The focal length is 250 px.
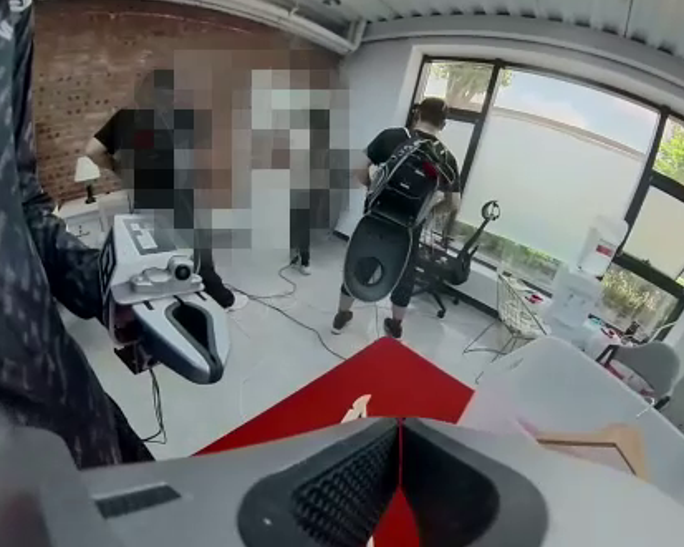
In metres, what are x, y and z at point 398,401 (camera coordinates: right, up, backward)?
(0.108, -0.267, -0.472)

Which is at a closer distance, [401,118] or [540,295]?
[540,295]

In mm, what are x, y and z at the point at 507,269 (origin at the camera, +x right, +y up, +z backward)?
(1831, 75, -2408)

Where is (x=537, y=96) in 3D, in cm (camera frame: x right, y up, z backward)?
(182.2, 186.2, -176.4)

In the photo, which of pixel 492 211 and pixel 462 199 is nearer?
pixel 492 211

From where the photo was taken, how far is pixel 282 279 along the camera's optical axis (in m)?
2.550

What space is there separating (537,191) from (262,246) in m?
3.059

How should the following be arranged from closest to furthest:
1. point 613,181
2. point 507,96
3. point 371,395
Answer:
point 371,395 → point 613,181 → point 507,96

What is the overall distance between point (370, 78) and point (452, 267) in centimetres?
263.0

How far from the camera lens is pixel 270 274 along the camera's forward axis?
2.604 metres

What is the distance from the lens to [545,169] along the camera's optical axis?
189.8 cm

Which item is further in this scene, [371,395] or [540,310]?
[540,310]

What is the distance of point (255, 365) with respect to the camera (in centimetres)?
156.1

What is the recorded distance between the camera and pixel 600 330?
1393mm

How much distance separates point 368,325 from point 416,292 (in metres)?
0.748

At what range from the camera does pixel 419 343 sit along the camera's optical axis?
1874mm

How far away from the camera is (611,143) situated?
1.354 meters

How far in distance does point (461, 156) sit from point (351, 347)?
7.866 ft

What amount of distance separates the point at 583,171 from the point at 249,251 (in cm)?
366.8

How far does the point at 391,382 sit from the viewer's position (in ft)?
1.700

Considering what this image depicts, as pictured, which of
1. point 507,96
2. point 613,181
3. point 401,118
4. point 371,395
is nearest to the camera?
point 371,395

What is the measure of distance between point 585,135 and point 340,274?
9.557ft

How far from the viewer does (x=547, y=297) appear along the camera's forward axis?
202.9 centimetres
